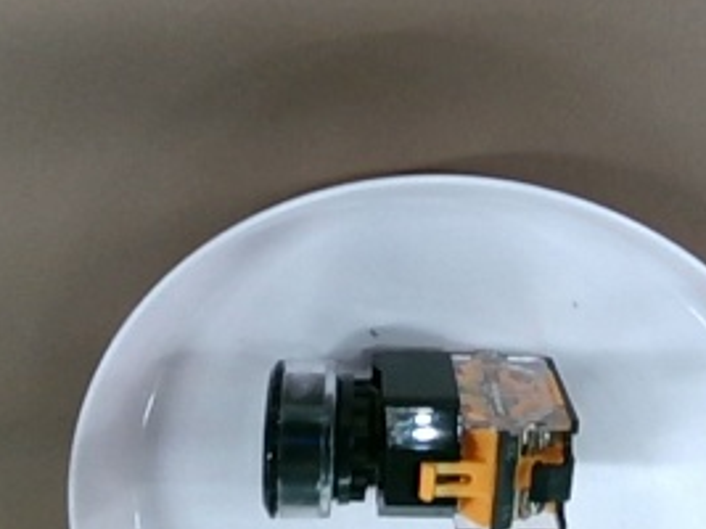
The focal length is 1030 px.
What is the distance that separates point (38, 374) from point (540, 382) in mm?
129

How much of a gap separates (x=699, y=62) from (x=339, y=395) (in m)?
0.108

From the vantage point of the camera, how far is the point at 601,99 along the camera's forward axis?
0.225 m

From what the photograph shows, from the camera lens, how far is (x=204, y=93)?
0.787ft

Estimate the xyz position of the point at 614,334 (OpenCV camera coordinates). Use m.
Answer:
(0.062, 0.016, 0.240)

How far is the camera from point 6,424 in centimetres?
27.9

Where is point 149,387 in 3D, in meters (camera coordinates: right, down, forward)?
(-0.049, 0.030, 0.259)

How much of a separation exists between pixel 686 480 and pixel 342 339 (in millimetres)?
92

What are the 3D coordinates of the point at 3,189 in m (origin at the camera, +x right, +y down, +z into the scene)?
(-0.084, -0.019, 0.256)

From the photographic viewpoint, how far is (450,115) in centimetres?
23.2

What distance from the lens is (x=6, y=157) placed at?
0.830 ft

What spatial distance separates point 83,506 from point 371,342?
0.082 meters

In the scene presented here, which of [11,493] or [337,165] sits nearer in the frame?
[337,165]

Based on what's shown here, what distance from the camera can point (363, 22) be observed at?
8.99 inches

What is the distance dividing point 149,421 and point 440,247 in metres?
0.087

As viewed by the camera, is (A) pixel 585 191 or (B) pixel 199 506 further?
(B) pixel 199 506

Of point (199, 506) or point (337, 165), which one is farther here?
point (199, 506)

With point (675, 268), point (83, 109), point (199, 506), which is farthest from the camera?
point (199, 506)

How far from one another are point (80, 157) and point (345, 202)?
0.221ft

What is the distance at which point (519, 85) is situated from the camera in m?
0.227

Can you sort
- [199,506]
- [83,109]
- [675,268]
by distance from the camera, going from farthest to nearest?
[199,506]
[83,109]
[675,268]

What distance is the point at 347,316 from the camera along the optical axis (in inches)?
9.82

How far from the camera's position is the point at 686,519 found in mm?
254
